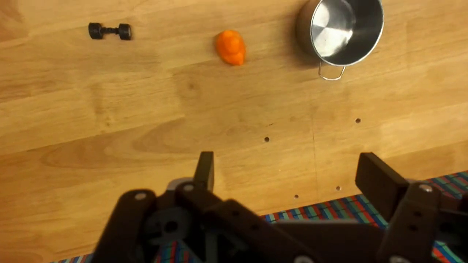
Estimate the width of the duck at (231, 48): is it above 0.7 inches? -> yes
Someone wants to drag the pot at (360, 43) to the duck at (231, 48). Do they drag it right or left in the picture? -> left
